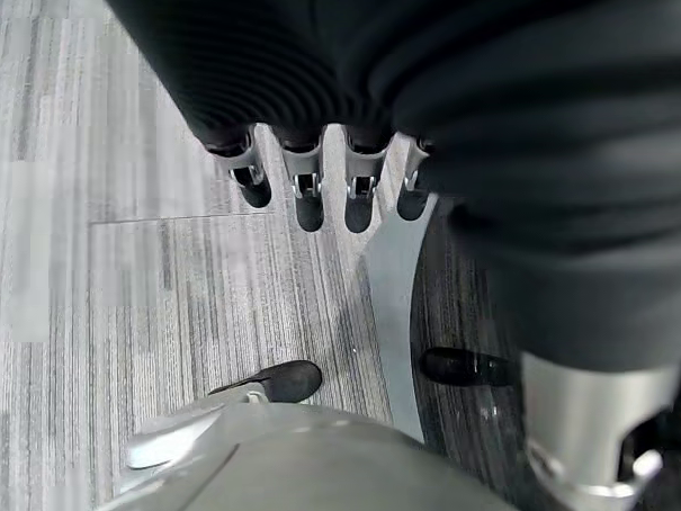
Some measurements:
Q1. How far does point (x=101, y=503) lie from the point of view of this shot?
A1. about 511 mm

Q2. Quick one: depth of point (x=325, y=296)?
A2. about 642 mm

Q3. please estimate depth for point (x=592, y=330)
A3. about 71 mm

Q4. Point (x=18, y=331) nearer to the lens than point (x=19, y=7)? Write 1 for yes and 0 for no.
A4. 1

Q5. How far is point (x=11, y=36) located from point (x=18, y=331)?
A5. about 571 mm

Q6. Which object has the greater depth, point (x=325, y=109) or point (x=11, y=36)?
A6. point (x=11, y=36)

